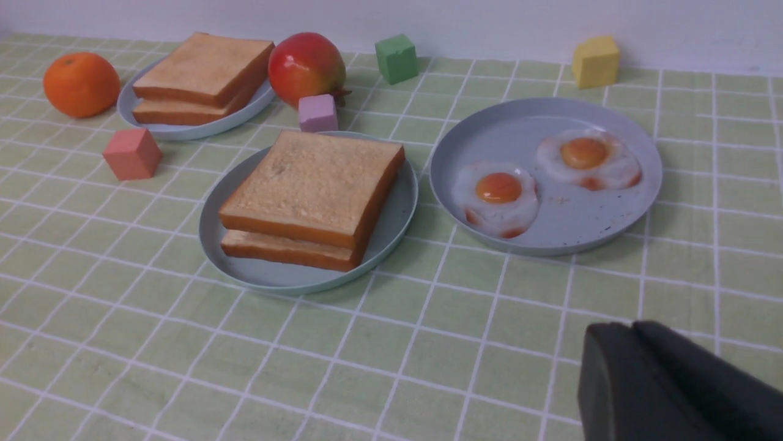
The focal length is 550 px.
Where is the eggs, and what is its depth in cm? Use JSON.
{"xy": [498, 193], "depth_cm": 45.8}
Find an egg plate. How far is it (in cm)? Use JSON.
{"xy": [641, 196], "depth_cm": 44.4}
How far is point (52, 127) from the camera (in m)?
0.641
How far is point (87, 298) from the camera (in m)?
0.451
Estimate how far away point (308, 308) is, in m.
0.417
